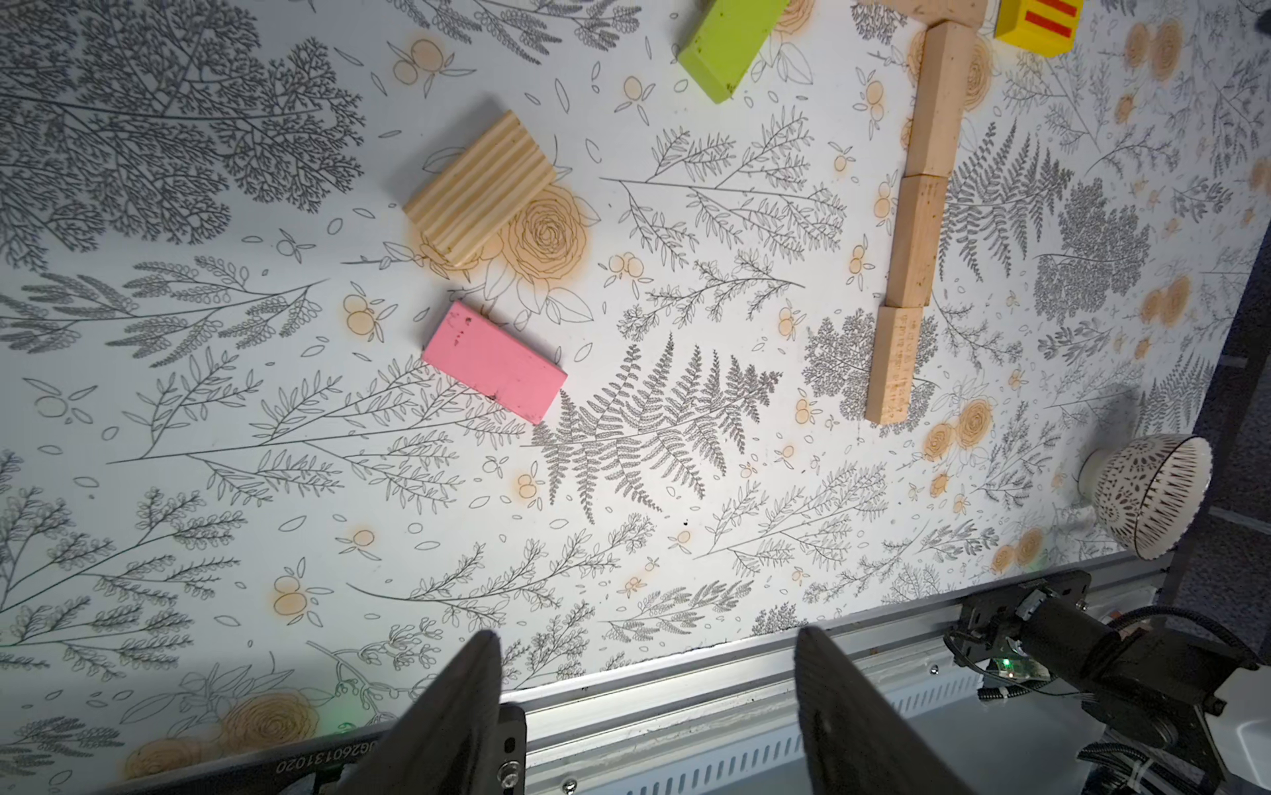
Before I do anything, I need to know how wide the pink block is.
2.9cm
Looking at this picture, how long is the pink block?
6.0cm
